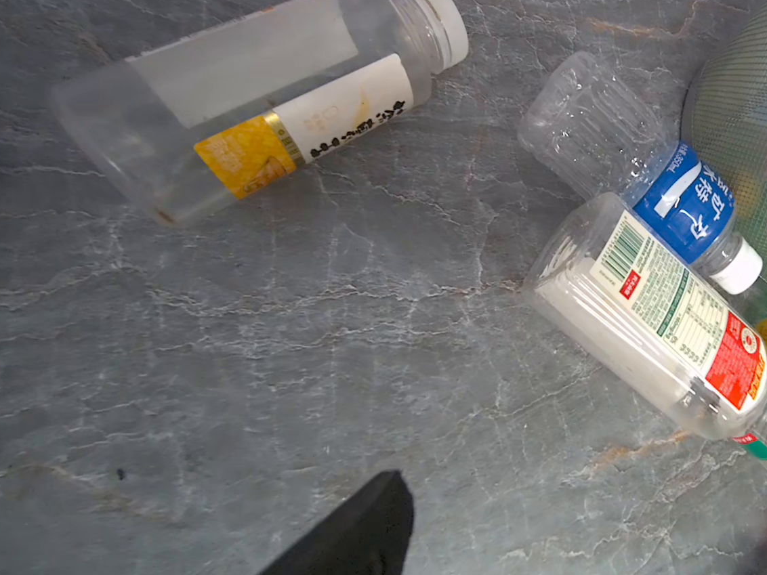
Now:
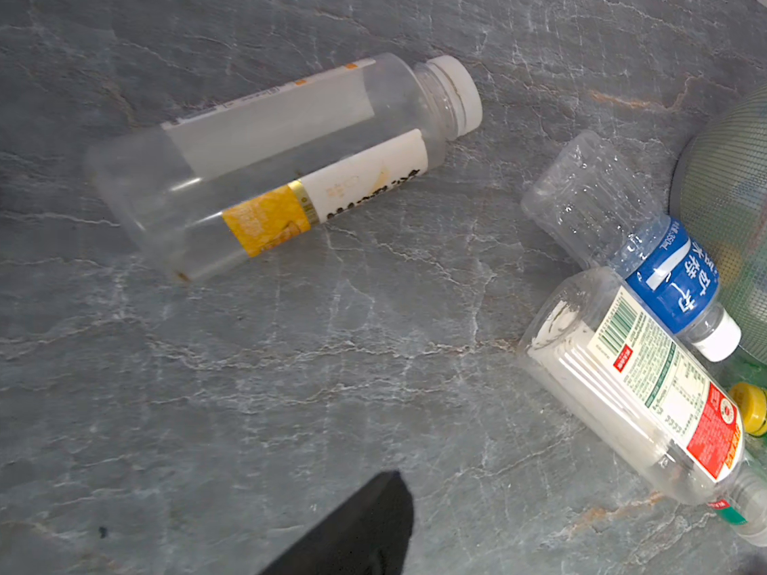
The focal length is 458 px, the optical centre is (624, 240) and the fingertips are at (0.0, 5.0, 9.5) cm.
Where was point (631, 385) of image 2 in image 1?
[641, 313]
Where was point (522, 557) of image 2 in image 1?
[543, 496]
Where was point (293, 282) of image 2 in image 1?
[289, 228]
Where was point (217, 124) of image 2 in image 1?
[184, 55]
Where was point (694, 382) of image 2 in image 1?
[710, 311]
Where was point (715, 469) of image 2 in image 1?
[738, 400]
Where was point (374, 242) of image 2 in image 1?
[368, 185]
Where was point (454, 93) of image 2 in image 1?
[435, 18]
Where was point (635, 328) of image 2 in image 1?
[642, 254]
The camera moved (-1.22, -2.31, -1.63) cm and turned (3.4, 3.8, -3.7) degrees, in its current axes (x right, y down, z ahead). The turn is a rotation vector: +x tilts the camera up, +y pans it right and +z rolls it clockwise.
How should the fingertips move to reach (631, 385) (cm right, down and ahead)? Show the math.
Same point in image 1: (641, 313)
Lens distortion: small, but non-square pixels can throw off triangulation
Depth ~ 22.8 cm
Right of the camera ~ 0.3 cm
Down from the camera ~ 6.8 cm
Offset = (right, down, depth) - fingertips = (0.3, 6.8, 22.8) - (0.0, 5.0, 9.5) = (0.3, 1.8, 13.3) cm
Between the fingers? no
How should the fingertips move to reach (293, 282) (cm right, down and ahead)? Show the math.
Same point in image 1: (289, 228)
Lens distortion: small
Without the rotation = (289, 228) rotated by (-3.4, -3.8, 3.7) degrees = (241, 232)
Shift in x = 241 - 293 = -52 px
Pixels from centre = 241 - 624 = -383 px
Depth = (focal length * move right - pixels from centre * move ahead) / shift = (458 * (-1.22) - (-383) * (-1.63)) / (-52) = (-558.76 - 624.29) / (-52) = -1183.05 / (-52) = 22.8 cm
Right of the camera = (x - centre x) * depth / focal length = (293 - 624) * 22.8 / 458 = -16.5 cm
Down from the camera = (y - centre y) * depth / focal length = (282 - 240) * 22.8 / 458 = 2.1 cm
Offset = (right, down, depth) - fingertips = (-16.5, 2.1, 22.8) - (0.0, 5.0, 9.5) = (-16.5, -2.9, 13.3) cm
Between the fingers? no
